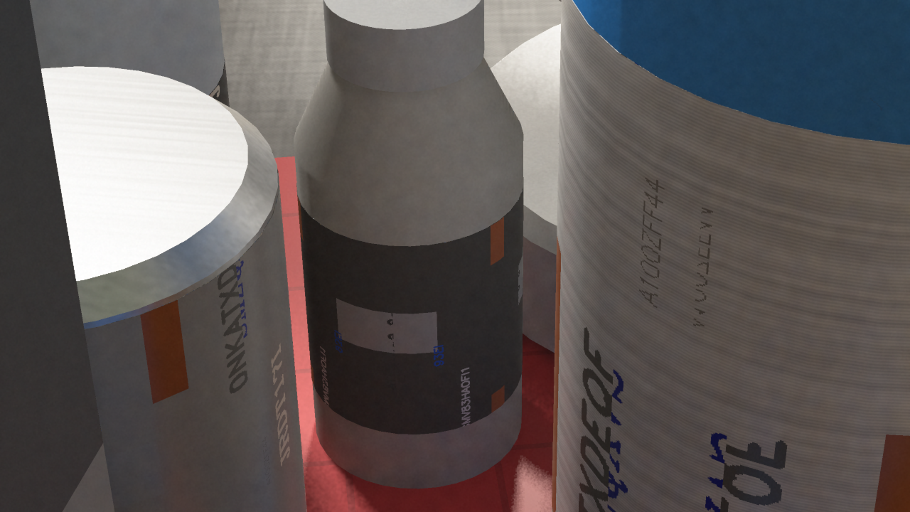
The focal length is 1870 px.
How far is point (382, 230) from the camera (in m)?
0.353
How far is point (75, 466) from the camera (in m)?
0.214
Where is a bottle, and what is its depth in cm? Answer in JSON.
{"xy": [411, 244], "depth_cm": 35.4}
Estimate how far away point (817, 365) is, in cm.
22.8
